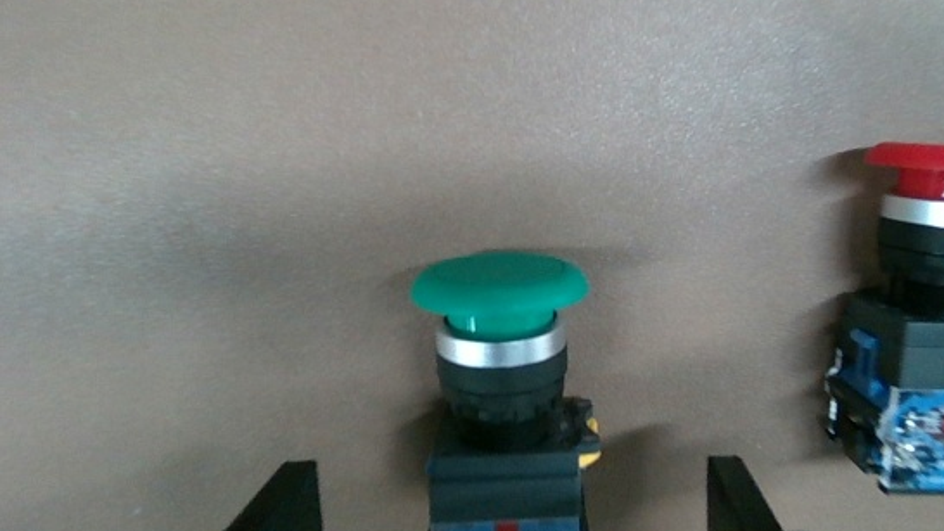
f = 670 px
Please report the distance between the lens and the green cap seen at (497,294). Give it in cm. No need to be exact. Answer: 14 cm.
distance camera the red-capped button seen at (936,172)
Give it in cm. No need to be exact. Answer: 14 cm.
